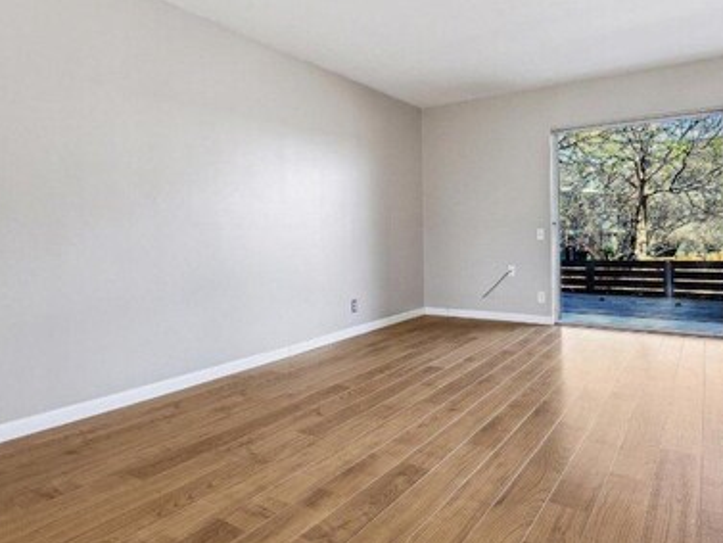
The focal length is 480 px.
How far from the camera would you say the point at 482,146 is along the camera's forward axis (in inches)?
212

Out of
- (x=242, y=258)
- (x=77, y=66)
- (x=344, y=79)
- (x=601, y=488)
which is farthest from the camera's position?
(x=344, y=79)

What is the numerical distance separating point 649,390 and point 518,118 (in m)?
3.28

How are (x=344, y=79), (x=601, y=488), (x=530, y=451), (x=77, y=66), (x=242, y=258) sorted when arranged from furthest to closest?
(x=344, y=79) > (x=242, y=258) > (x=77, y=66) > (x=530, y=451) > (x=601, y=488)

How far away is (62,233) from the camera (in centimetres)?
280

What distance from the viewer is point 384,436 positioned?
8.12 feet

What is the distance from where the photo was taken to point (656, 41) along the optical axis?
363 cm

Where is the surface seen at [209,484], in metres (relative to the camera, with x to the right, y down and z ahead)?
(-0.61, 0.87, 2.10)

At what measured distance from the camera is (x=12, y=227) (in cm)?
262

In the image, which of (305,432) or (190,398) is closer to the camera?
(305,432)

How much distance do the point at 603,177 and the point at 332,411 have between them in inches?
164

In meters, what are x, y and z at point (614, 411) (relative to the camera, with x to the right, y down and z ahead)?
(1.44, 0.78, 2.66)

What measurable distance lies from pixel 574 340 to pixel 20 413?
4.11 m

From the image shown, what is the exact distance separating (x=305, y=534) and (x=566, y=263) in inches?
186

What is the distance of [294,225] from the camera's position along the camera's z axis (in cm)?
422

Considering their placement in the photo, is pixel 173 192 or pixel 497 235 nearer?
pixel 173 192

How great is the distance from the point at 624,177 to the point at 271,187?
12.8ft

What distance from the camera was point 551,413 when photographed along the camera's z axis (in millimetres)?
2682

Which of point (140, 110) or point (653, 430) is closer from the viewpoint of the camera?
point (653, 430)

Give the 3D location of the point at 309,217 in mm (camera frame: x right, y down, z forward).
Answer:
(-445, -501, 4376)

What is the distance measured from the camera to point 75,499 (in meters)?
2.06

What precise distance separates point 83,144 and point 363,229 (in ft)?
8.87

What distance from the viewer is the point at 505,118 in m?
5.21
